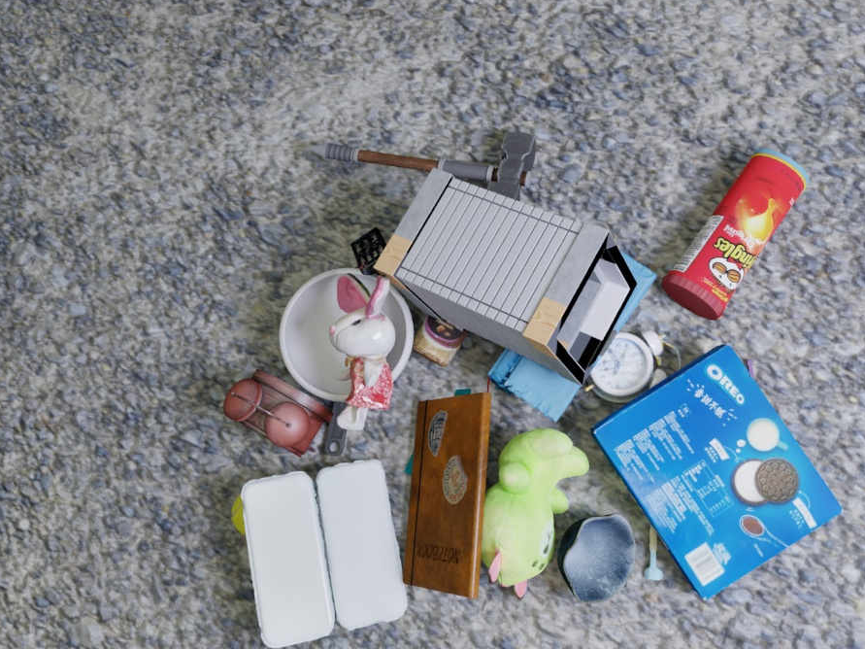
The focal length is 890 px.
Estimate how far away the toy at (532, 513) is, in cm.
107.8
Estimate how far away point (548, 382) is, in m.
1.094
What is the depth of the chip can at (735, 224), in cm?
113.7
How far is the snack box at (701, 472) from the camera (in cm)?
106.7
